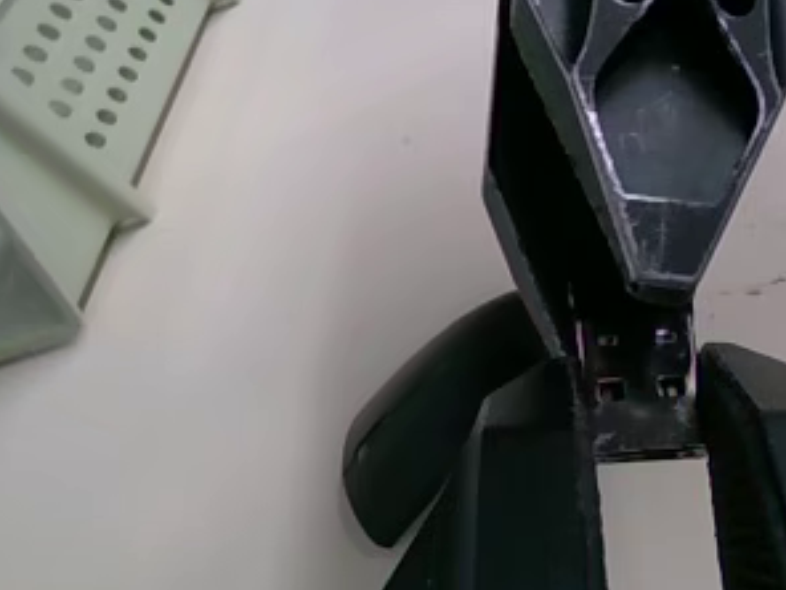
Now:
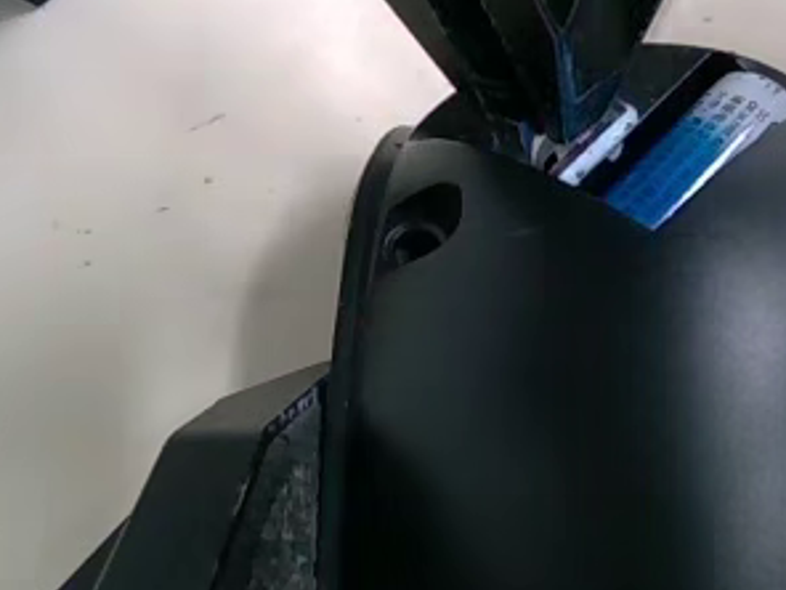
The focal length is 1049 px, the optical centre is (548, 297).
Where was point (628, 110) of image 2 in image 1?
moved
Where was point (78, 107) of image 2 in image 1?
hidden
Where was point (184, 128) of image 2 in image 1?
hidden
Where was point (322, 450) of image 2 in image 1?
on the gripper
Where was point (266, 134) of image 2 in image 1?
out of view
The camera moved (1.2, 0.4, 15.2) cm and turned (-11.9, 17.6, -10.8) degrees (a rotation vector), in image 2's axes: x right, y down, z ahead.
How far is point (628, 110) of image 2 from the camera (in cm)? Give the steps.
Same point in image 1: it moved, so can't triangulate
Depth by eye ~ 10.6 cm
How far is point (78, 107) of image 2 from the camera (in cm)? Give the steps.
Same point in image 1: hidden, so can't triangulate
Depth by eye ~ 14.2 cm
